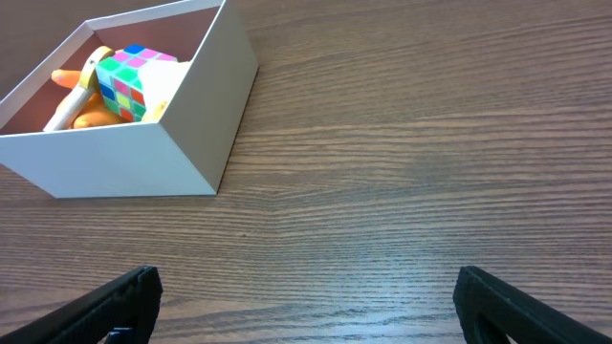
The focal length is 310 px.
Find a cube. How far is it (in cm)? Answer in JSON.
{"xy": [118, 68], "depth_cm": 28.4}
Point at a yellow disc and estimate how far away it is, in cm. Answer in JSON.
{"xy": [88, 80], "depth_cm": 29.2}
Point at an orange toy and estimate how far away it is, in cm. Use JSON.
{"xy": [97, 116], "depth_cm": 30.1}
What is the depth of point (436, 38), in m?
0.340
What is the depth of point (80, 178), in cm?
28.0
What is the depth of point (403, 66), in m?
0.324
